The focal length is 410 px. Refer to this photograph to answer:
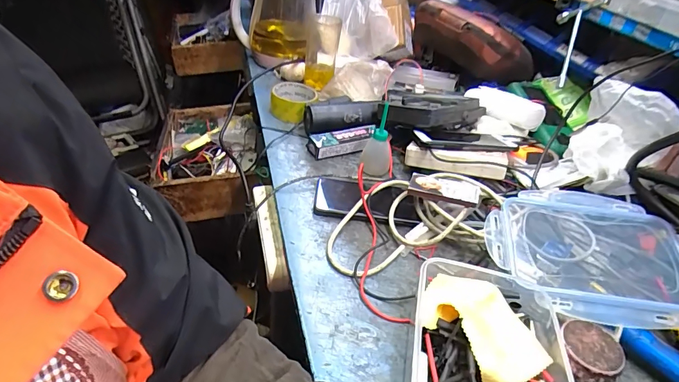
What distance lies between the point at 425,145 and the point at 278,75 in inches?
17.38

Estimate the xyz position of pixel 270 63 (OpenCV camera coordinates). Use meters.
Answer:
(-0.156, -0.287, 0.921)

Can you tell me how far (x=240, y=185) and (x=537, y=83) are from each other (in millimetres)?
667

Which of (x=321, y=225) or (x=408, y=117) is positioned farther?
(x=408, y=117)

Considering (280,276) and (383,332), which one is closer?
(383,332)

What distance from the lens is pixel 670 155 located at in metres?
0.66

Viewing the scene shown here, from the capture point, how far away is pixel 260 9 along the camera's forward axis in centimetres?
91.8

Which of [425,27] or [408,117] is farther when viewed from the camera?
[425,27]

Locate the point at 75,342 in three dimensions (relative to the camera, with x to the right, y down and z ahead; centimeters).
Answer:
(-13.8, 7.9, 21.3)

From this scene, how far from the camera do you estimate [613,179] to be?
55.7 centimetres

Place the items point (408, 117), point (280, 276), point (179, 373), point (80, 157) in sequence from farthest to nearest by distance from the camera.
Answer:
point (408, 117) > point (280, 276) > point (179, 373) > point (80, 157)

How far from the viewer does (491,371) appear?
0.34 m

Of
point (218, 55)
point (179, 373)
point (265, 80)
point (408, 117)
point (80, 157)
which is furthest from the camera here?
point (218, 55)

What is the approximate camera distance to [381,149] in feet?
2.10

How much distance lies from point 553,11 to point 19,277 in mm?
928

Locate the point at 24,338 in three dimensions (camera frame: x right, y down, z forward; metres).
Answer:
(-0.104, 0.049, 0.135)

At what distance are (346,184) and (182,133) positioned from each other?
508 mm

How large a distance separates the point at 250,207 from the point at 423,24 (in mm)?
588

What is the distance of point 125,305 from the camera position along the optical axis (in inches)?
9.79

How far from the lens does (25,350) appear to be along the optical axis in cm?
13.4

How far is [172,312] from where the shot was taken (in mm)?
275

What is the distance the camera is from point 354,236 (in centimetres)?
53.8

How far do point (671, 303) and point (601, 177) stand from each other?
7.82 inches
